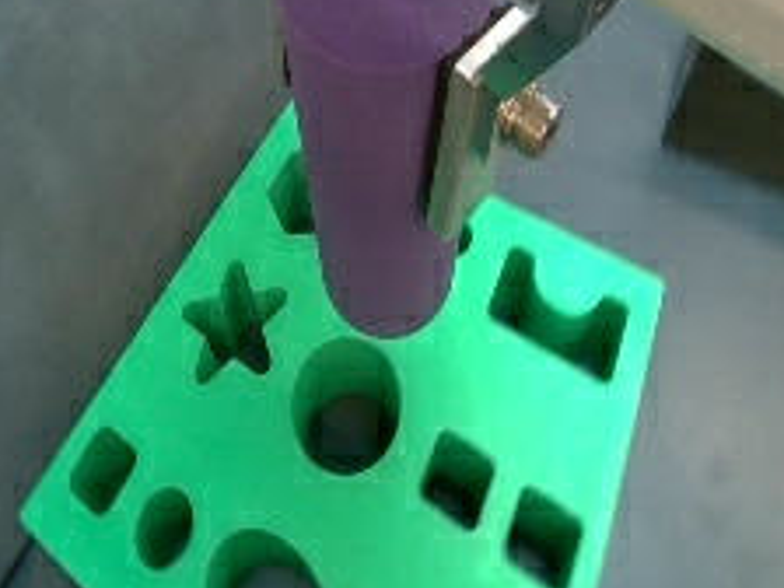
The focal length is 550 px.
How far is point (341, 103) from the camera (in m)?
0.12
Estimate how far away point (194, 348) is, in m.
0.29
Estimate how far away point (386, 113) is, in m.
0.12
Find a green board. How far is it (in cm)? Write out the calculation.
Position in the image: (467, 537)
Edge pixels: (128, 351), (603, 550)
Span in pixels = sqrt((603 - 128)^2 + (550 - 351)^2) = 515 px
True span ≈ 23.5 cm
Depth = focal length * true span / span in pixels = 550 * 23.5 / 515 = 25.1 cm
